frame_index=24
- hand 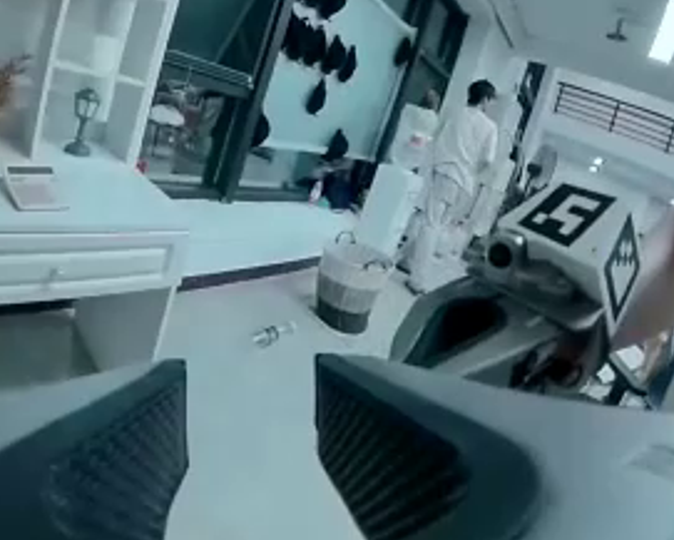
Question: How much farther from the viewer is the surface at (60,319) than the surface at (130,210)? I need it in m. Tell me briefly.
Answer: I'd say 0.58 m.

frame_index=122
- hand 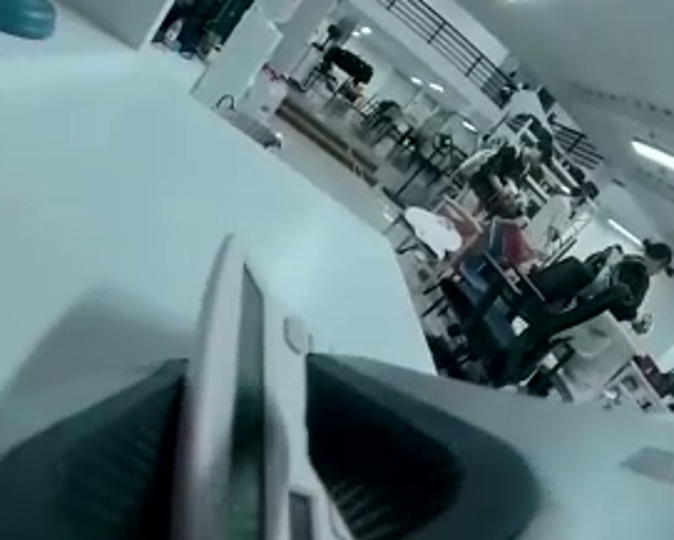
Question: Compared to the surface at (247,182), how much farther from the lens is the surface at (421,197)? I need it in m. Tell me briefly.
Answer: 4.59 m, approximately.

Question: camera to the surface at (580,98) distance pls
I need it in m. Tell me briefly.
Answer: Around 4.46 m.

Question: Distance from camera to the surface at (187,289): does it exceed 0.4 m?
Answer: no

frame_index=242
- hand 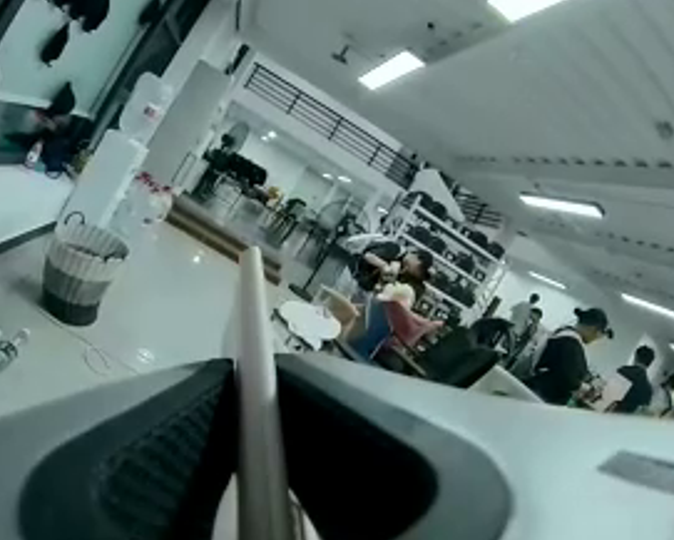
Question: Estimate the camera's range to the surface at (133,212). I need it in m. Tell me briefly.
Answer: Somewhere near 2.78 m.

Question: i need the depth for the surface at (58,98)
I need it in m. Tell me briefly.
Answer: About 1.71 m from the camera.

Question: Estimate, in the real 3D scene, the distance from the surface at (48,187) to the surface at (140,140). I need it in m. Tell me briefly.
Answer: Around 0.70 m.

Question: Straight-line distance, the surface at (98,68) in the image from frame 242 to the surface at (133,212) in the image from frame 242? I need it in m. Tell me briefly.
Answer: Approximately 1.24 m.

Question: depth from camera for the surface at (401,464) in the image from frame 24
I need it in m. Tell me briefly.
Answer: It's roughly 0.09 m from the lens.

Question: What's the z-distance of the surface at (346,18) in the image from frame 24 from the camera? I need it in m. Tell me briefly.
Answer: Depth: 2.20 m.

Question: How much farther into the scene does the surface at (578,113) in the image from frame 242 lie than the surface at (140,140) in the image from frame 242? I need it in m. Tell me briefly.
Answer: The gap is 0.56 m.

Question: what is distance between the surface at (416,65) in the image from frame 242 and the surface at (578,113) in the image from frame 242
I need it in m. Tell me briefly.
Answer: Somewhere around 1.37 m.

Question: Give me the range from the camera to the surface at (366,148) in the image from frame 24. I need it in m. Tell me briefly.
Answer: Approximately 3.14 m.

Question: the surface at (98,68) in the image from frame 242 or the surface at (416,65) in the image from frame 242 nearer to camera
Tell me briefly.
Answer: The surface at (98,68) in the image from frame 242 sits closer.

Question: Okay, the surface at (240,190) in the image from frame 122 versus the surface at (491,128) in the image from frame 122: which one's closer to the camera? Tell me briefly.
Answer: The surface at (240,190) in the image from frame 122 is closest.

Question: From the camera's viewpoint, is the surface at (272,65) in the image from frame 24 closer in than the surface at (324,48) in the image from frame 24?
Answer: yes

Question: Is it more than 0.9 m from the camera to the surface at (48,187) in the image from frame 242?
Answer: yes

